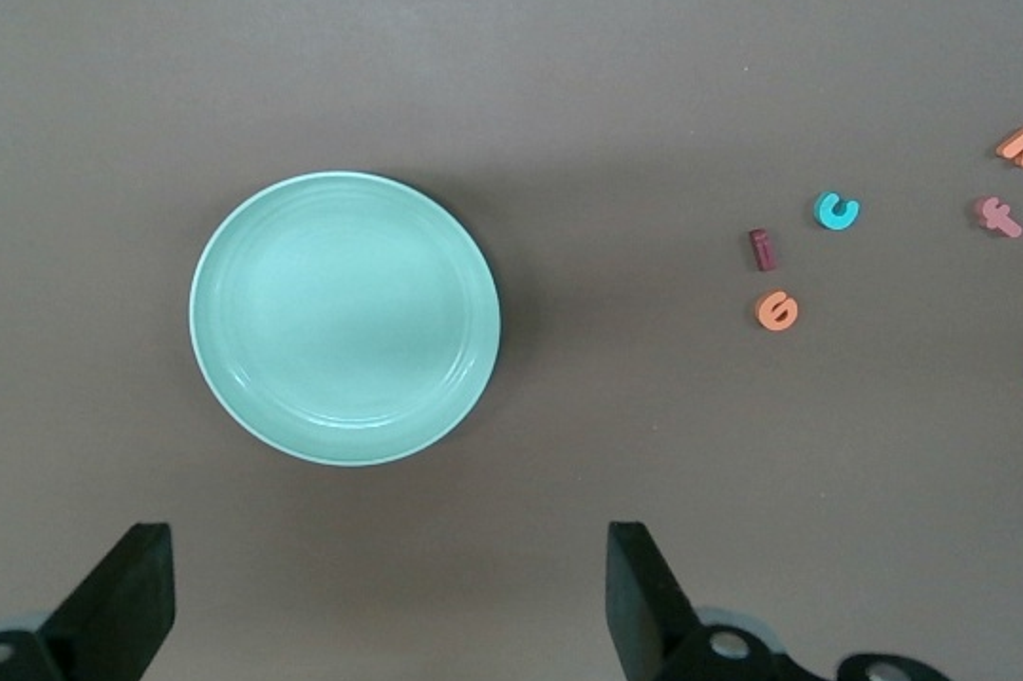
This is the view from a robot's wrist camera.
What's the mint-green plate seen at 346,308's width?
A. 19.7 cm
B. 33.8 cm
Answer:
A
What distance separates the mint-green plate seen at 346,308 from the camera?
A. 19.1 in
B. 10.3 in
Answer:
A
